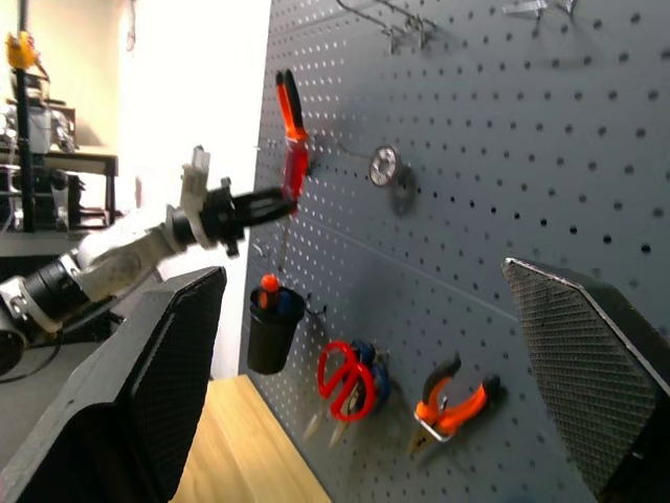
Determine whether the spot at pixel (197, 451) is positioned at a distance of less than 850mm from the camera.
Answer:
yes
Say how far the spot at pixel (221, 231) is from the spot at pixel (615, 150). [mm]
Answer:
377
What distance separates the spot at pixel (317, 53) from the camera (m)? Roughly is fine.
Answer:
0.61
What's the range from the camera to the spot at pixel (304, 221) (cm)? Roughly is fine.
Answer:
67
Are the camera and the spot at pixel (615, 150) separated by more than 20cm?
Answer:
yes
